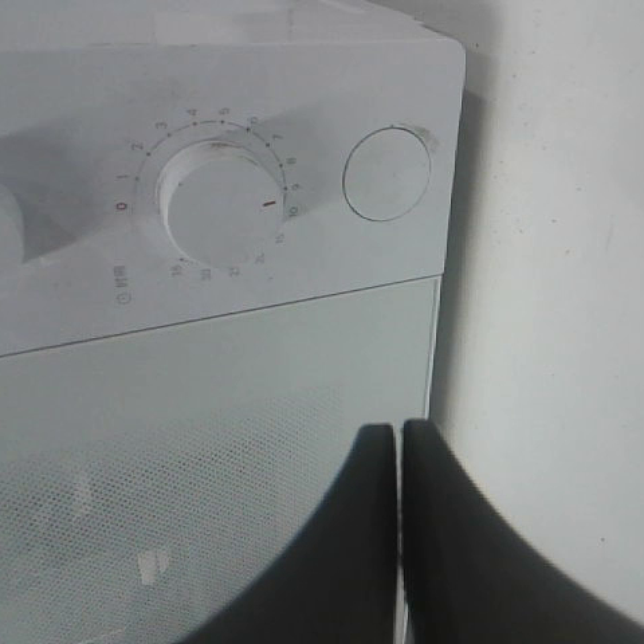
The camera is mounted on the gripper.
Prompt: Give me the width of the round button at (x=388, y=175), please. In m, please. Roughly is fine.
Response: 0.03 metres

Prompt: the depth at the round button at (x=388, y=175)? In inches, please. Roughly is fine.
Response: 10 inches

